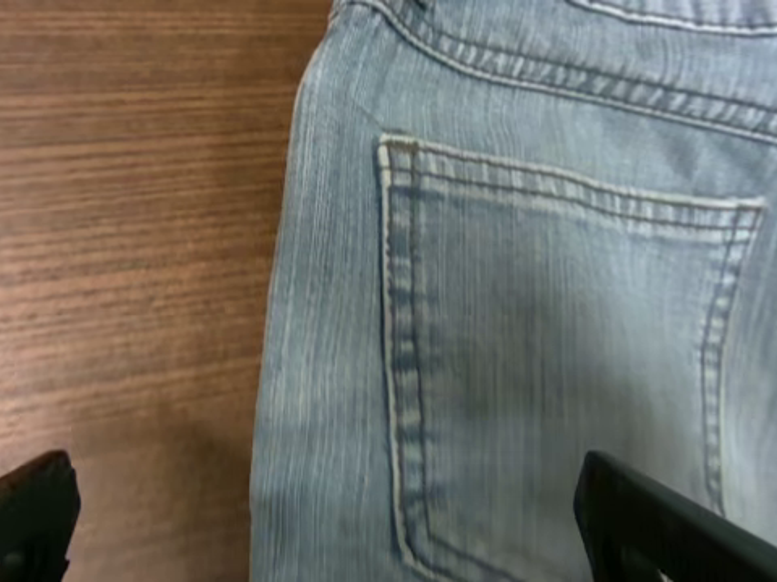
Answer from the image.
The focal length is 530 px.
**Would lining up on the stitched pocket at (562, 274) mean heading right?**
Yes.

**How much reach is still needed along the approach axis to get level with the stitched pocket at (562, 274)? Measure in centimetres. Roughly is fine. Reply in plain English.**
The forward offset of the stitched pocket at (562, 274) from the gripper's fingertips along the tool axis is 7 centimeters.

